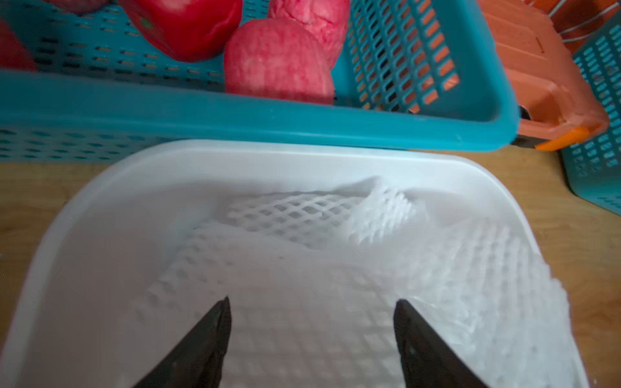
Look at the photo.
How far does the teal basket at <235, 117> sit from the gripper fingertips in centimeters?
8.0
